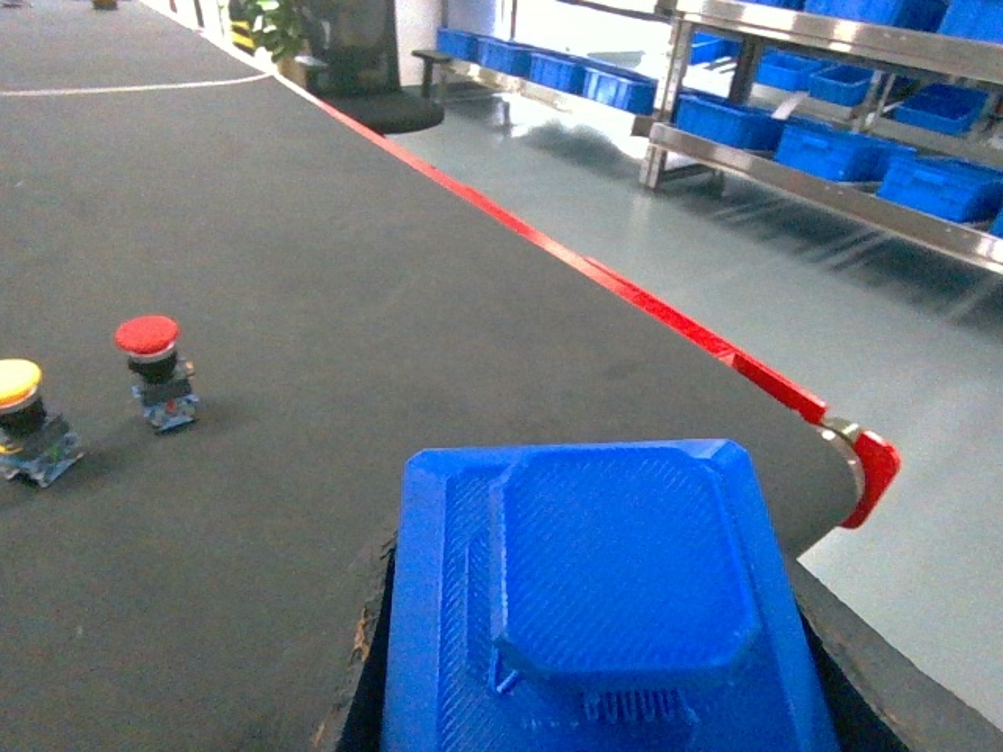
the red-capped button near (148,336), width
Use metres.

Approximately 0.039 metres.

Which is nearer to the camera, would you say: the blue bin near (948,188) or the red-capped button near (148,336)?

The closer one is the red-capped button.

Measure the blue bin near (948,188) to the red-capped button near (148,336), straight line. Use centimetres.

I'd say 273.2 centimetres.

